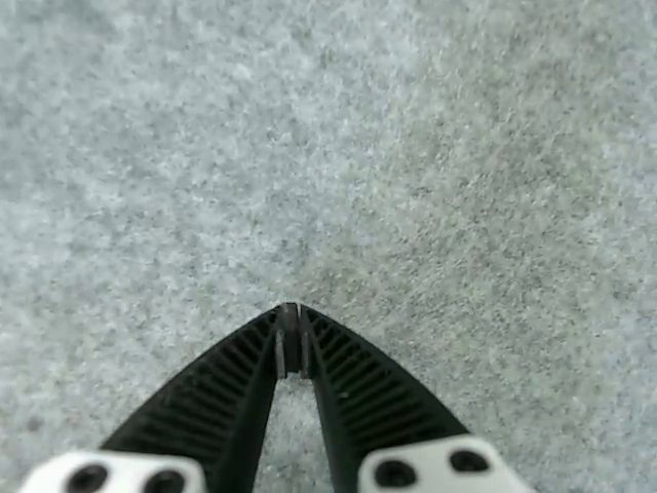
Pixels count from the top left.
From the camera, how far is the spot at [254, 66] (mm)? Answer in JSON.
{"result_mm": 126}
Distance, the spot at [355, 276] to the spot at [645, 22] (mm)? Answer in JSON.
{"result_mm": 120}
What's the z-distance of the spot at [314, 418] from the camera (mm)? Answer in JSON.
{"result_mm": 145}
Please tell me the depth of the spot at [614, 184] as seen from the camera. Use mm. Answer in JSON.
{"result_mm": 151}
